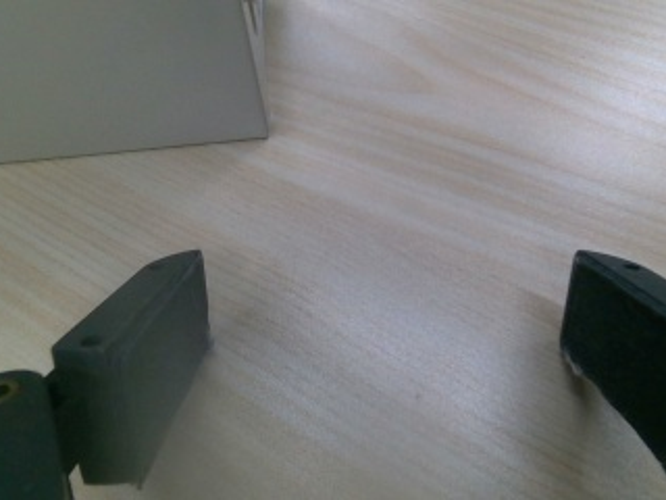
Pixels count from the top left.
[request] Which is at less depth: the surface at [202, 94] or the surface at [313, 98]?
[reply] the surface at [202, 94]
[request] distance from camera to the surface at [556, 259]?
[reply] 11.5 cm
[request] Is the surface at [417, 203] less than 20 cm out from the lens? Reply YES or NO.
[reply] YES
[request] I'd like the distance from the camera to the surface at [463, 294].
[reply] 11.2 cm
